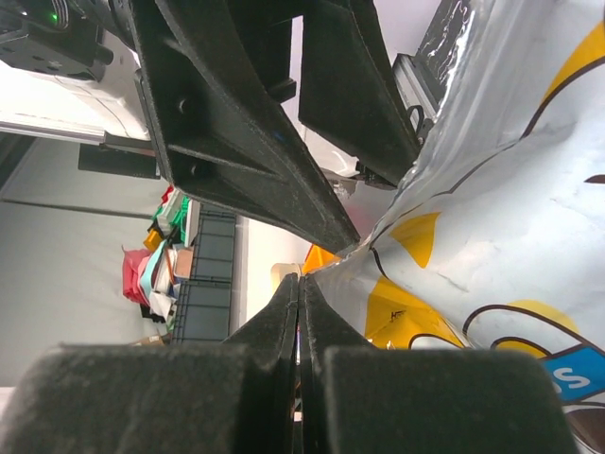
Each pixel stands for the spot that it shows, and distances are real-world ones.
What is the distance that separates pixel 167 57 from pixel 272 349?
0.100 meters

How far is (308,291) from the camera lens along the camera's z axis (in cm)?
11.7

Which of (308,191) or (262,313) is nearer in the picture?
(262,313)

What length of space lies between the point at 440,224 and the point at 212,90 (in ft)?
0.302

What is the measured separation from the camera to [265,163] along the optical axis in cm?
13.4

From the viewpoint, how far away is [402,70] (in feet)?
2.462

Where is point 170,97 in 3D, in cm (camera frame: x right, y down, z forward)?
(-4.7, -4.7, 13.0)

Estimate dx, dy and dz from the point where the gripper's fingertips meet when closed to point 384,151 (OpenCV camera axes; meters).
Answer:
(0.038, -0.055, 0.016)

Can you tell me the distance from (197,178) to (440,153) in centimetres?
9.9

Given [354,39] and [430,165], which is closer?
[430,165]

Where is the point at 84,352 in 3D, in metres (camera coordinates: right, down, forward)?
(-0.020, 0.011, 0.033)

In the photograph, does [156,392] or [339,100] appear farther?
[339,100]

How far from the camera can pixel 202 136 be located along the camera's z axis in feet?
0.471

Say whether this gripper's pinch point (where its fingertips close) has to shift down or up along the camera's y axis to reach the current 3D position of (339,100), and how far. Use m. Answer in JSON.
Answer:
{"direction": "up", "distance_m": 0.079}

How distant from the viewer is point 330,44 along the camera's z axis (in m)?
0.155

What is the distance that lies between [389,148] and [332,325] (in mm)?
99

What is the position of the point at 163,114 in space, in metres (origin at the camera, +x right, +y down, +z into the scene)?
(-0.050, -0.041, 0.132)

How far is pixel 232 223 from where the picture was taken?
2930 millimetres

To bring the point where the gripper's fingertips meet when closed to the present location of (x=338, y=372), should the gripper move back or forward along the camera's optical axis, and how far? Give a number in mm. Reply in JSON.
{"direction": "back", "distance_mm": 117}

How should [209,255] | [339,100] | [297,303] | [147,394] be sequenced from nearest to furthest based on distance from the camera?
[147,394] → [297,303] → [339,100] → [209,255]

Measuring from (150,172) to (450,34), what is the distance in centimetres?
82.3

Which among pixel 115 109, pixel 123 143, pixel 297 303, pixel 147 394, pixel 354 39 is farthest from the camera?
pixel 123 143

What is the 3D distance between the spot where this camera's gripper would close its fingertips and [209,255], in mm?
2700

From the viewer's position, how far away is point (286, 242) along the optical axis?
2893 millimetres

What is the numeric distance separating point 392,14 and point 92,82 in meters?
0.610

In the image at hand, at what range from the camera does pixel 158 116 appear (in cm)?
13.1

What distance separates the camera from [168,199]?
3128 mm
